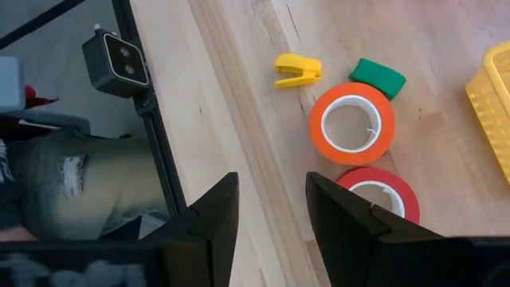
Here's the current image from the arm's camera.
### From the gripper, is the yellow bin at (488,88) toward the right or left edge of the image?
right

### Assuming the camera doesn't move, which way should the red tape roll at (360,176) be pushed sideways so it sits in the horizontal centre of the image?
left

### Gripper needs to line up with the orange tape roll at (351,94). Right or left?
right

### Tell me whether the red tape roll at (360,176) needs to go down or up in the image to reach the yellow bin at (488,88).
up

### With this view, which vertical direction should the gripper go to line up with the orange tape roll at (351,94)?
up

